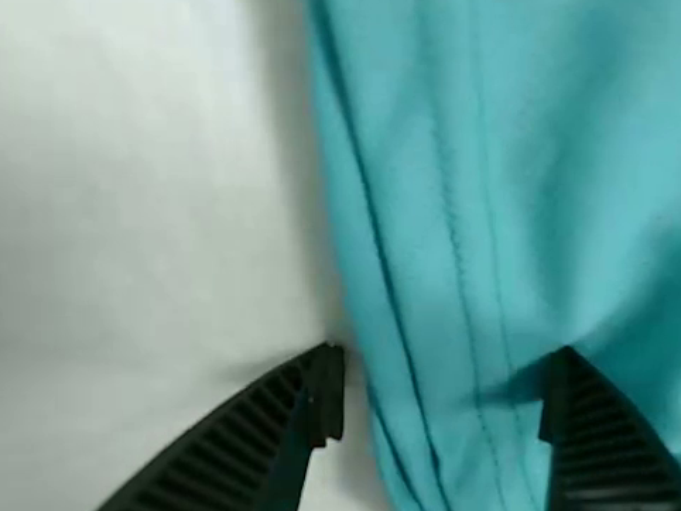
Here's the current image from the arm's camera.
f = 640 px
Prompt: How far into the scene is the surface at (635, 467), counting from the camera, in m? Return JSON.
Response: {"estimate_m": 0.090}

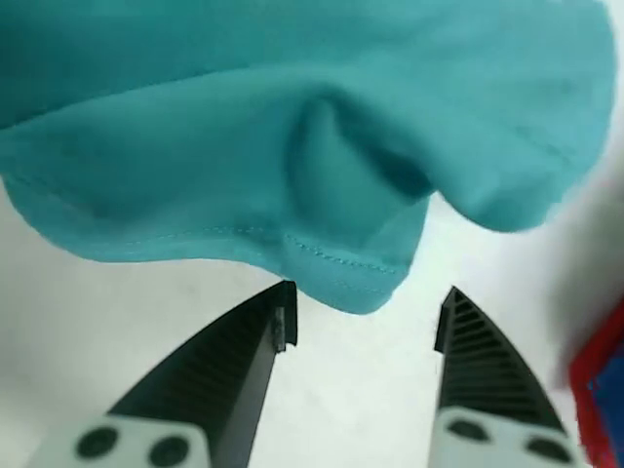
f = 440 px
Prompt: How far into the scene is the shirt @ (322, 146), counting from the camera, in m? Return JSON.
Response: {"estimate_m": 0.121}

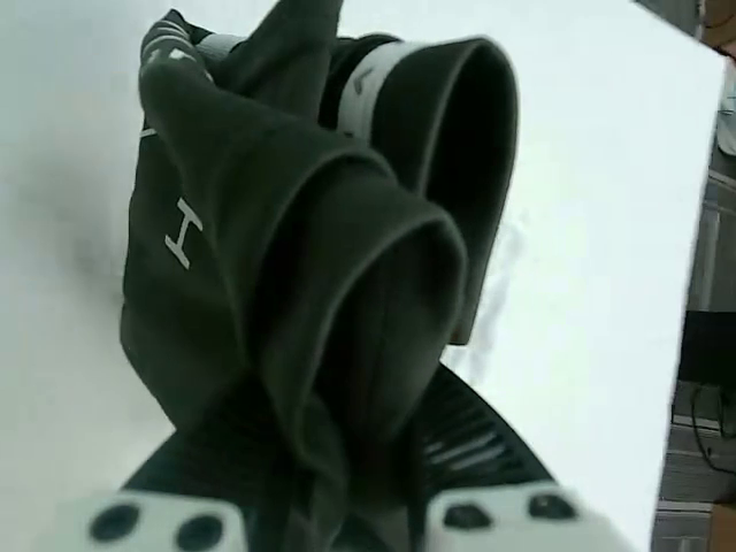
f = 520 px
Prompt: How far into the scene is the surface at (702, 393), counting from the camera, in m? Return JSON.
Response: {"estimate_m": 1.581}

